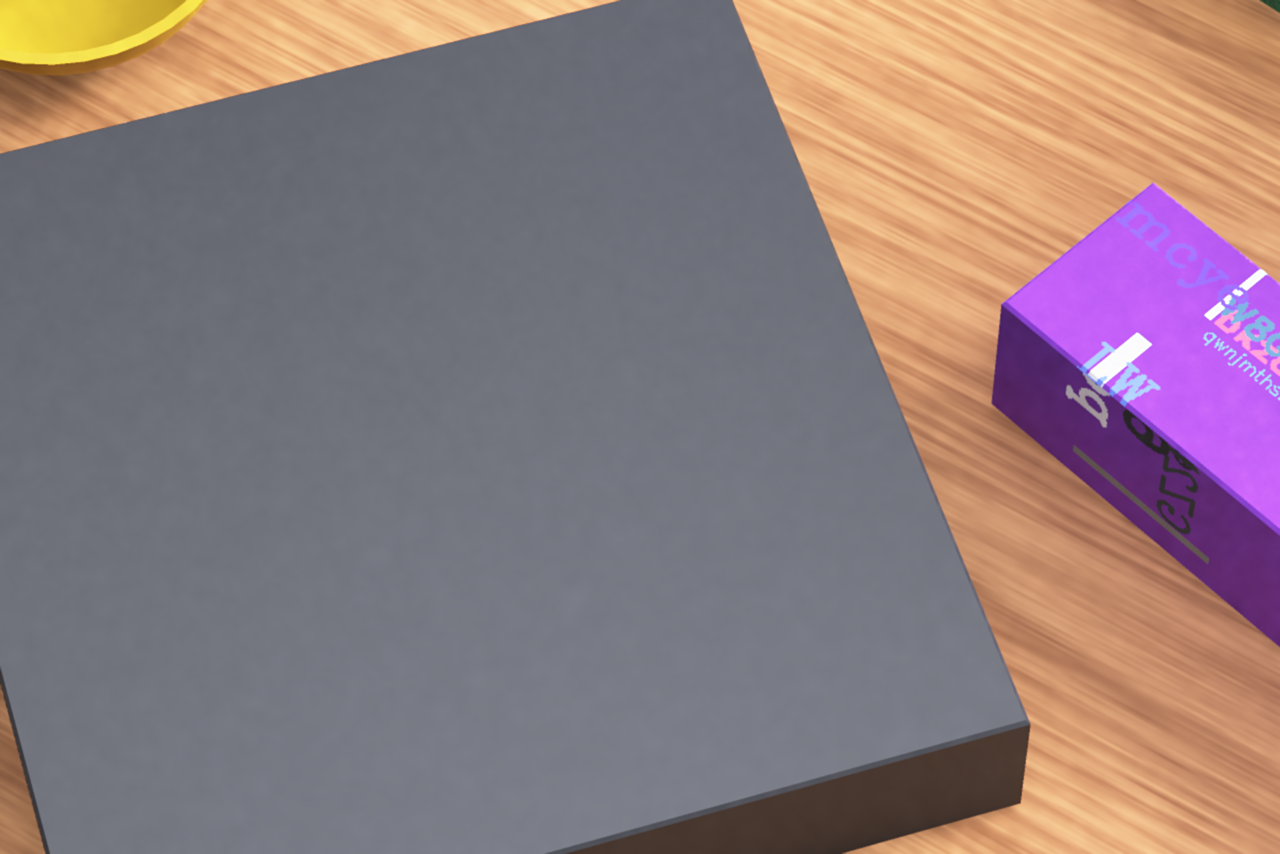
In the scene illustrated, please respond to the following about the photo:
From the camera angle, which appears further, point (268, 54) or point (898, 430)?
point (268, 54)

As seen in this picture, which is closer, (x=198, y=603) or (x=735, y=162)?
(x=198, y=603)

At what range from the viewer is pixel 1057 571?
3.048 feet

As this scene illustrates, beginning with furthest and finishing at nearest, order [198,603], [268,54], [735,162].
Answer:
[268,54]
[735,162]
[198,603]

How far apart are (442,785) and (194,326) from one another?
122 millimetres

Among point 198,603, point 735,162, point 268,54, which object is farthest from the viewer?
point 268,54

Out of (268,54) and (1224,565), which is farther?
(268,54)

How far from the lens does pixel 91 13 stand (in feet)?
3.311

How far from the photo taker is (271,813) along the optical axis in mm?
861

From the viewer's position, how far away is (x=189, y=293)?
92.9 cm

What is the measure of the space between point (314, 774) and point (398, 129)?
0.518 feet

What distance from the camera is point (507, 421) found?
2.988 ft

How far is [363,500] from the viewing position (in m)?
0.901

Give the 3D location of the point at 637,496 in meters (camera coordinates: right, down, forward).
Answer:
(-0.001, 0.014, 0.900)

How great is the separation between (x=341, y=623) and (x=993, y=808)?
13.6cm

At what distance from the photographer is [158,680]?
0.878 metres

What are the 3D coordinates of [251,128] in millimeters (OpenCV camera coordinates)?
(-83, -64, 953)

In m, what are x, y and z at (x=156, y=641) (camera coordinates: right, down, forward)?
(-0.096, 0.043, 0.883)

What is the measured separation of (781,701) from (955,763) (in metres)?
0.036

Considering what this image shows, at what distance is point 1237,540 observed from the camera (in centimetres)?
90.4

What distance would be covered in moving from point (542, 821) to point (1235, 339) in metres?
0.178

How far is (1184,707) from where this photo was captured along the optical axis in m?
0.911

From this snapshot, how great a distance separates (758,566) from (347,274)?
0.366 ft
